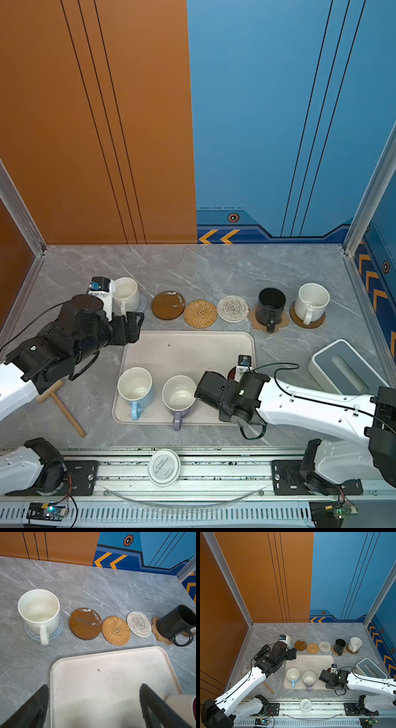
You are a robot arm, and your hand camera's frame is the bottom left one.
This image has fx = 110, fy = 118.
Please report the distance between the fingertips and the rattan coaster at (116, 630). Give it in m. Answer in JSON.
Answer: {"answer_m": 0.302}
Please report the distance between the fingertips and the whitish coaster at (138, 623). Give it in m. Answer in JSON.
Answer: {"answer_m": 0.377}
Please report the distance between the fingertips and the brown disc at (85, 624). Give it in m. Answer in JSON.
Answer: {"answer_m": 0.273}
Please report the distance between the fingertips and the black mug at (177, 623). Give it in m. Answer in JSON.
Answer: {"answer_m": 0.387}
